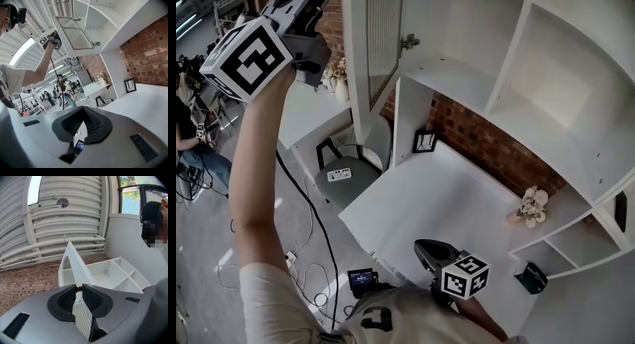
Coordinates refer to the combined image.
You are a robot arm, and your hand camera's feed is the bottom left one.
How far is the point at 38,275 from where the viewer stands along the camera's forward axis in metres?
0.672

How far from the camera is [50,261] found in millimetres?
1021

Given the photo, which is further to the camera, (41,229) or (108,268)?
(41,229)

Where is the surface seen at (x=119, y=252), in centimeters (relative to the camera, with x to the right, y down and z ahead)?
(87.3, -18.3, 110.7)

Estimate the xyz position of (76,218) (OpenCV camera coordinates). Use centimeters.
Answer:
(-15.9, -105.8, 104.3)

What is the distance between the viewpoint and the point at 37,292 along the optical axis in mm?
444

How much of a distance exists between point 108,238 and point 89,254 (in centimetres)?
72.4

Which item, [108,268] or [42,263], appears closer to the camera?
[108,268]

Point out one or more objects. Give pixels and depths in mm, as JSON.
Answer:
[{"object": "small brass knob", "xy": [78, 288], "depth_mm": 102}]

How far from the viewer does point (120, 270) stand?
1.789ft

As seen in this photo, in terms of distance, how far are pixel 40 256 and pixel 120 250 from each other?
194.4 centimetres

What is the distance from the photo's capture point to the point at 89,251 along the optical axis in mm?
1262

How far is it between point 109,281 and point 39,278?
1.121 meters

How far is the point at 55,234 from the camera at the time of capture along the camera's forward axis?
102.2 centimetres

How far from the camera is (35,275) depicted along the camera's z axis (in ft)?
2.109

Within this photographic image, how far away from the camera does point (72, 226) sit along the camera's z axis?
3.624 feet

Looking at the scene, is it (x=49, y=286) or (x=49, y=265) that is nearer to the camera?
(x=49, y=286)

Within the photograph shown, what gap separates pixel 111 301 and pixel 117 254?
140.2 cm
